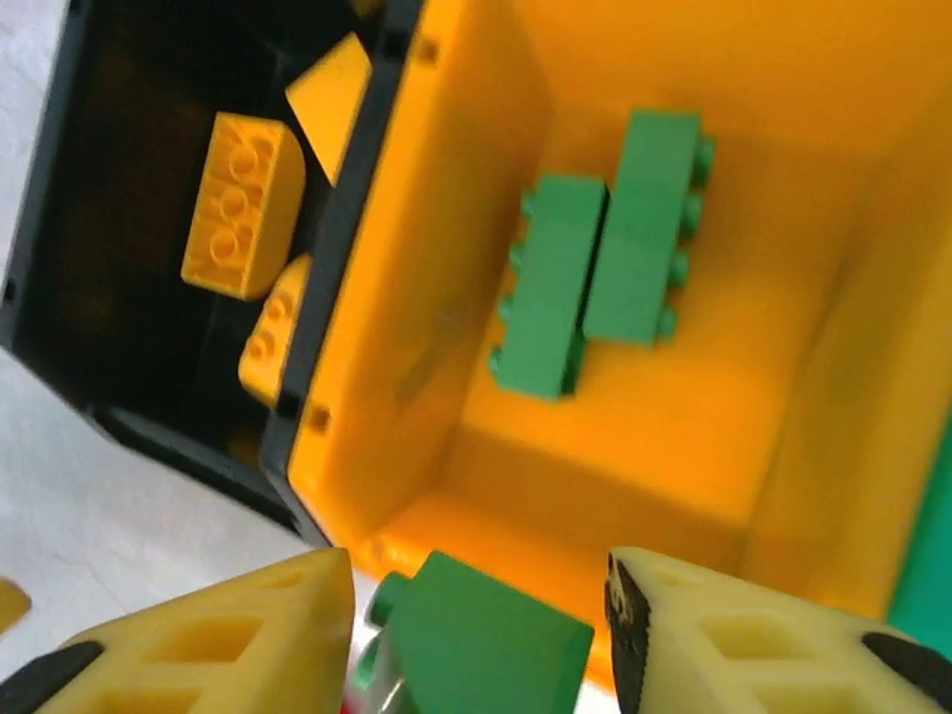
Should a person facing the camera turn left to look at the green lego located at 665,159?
yes
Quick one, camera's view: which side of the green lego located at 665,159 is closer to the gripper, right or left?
left
